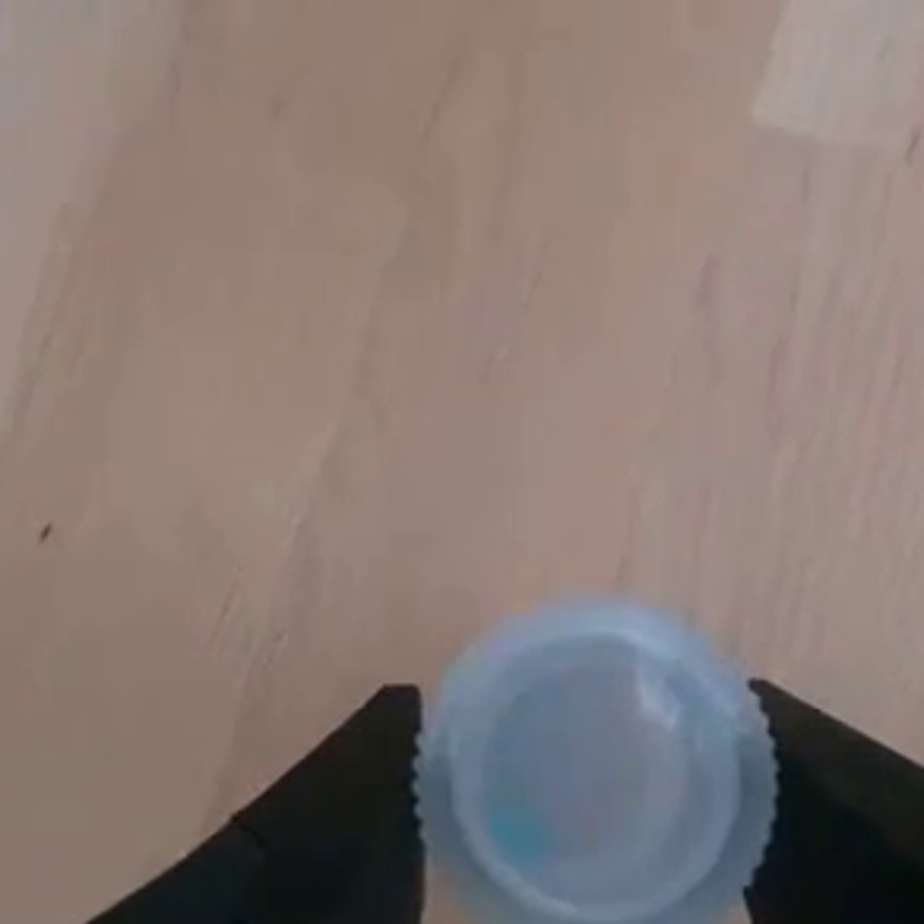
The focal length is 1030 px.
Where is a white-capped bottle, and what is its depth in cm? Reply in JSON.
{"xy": [593, 776], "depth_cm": 8.9}
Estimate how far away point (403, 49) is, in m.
0.17
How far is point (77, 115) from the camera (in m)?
0.17
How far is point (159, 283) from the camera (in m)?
0.16
